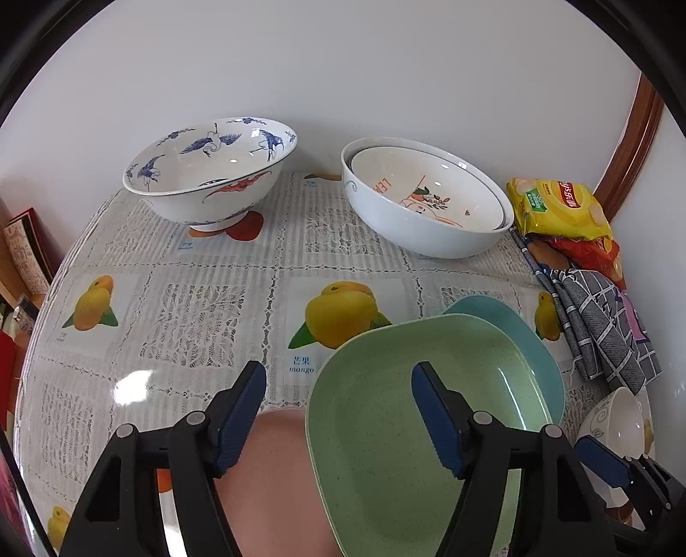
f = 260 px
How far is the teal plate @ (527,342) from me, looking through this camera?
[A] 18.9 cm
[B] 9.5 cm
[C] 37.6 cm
A
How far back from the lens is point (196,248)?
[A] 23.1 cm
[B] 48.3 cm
A
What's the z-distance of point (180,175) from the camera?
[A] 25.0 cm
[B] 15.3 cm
A
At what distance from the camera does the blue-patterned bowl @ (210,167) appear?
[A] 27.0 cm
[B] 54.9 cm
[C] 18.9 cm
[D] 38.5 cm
A
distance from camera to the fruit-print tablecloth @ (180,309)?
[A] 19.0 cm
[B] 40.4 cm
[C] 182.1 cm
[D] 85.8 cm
A
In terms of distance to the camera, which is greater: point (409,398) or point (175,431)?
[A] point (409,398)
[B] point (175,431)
A
